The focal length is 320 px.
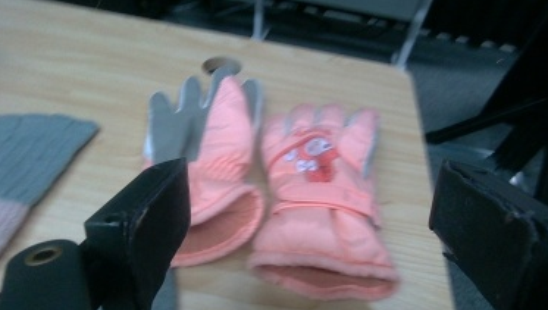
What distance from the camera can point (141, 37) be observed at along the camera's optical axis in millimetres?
448

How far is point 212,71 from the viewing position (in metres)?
0.405

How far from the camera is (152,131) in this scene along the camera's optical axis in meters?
0.278

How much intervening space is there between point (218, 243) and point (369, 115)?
0.178m

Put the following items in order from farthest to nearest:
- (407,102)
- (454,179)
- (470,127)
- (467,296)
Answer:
(470,127)
(467,296)
(407,102)
(454,179)

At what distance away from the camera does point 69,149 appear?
0.281m

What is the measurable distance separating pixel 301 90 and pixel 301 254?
25.0 cm

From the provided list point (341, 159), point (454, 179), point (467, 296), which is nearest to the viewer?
point (454, 179)

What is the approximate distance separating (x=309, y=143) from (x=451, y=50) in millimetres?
2020

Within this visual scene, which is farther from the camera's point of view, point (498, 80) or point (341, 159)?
point (498, 80)

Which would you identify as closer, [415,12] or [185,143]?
[185,143]

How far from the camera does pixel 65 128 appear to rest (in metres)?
0.299

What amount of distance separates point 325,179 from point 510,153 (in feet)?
4.126

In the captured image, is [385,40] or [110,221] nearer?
[110,221]

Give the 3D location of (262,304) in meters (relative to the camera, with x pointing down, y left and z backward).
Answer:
(0.102, 0.008, -0.215)

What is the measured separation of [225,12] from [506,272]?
6.536 ft

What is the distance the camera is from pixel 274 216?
215mm

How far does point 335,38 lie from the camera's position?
1.779 metres

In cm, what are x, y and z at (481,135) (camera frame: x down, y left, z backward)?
(-8.1, -87.8, -133.5)

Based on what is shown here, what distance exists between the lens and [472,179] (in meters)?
0.080

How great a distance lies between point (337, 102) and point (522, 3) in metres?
2.032

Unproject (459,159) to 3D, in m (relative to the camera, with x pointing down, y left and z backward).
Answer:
(0.017, -0.715, -1.217)

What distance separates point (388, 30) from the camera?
1904 mm
